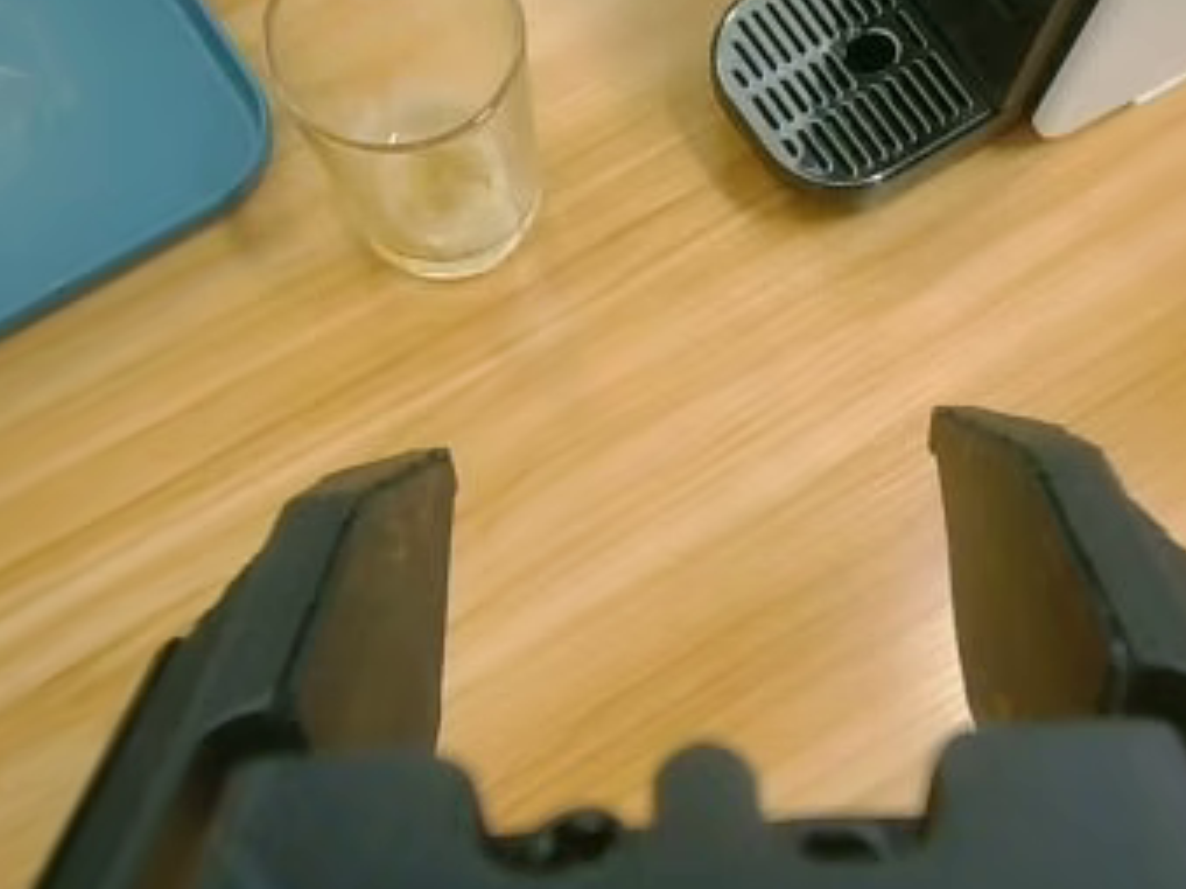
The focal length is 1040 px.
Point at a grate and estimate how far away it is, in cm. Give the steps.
Position in the image: (834, 75)
Edges: (758, 139), (917, 19)
Apparent size = sqrt((917 - 758)^2 + (139 - 19)^2) = 199 px
Physical size ≈ 7.1 cm
Depth = focal length * physical size / apparent size = 1040 * 7.1 / 199 = 37.1 cm
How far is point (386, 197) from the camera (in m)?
0.305
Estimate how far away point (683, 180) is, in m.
0.369
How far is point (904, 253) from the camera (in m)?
0.365
